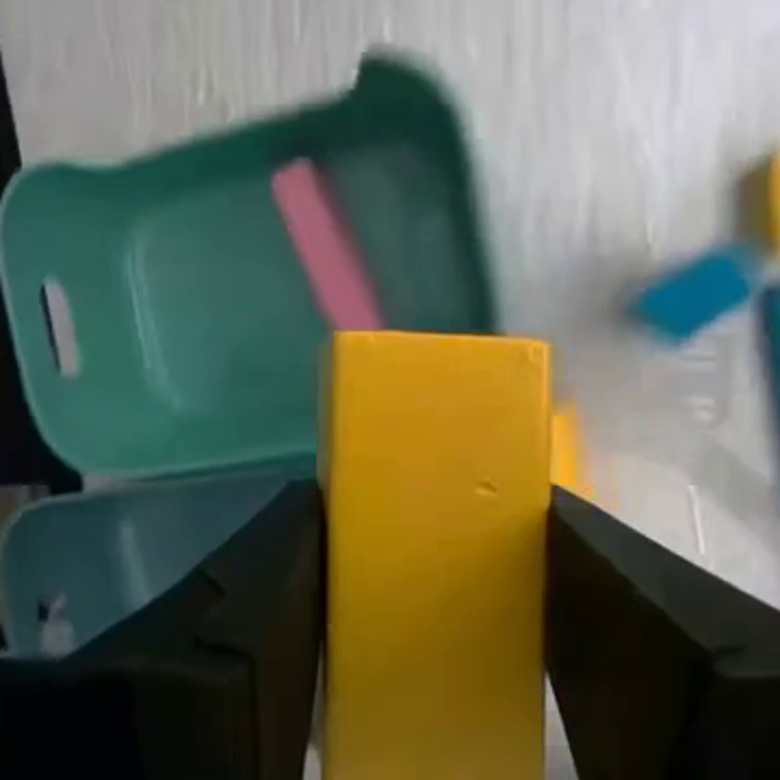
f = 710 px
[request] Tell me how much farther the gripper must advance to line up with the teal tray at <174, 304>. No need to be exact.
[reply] 18 centimeters
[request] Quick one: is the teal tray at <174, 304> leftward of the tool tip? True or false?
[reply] true
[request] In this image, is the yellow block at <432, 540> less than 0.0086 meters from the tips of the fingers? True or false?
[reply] false
